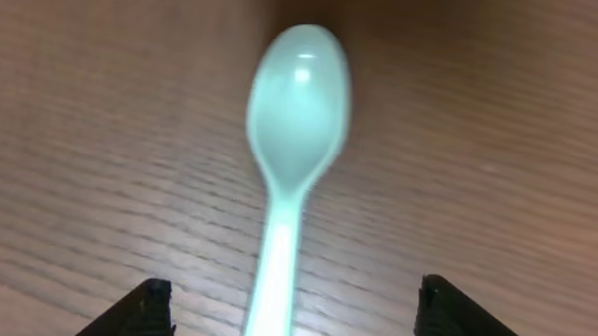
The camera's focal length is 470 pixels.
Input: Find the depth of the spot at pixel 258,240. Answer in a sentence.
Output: I'd say 17.6 cm.
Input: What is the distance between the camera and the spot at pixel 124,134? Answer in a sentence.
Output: I'd estimate 16.8 cm.
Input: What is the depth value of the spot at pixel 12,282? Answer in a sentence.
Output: It's roughly 18.0 cm from the lens.
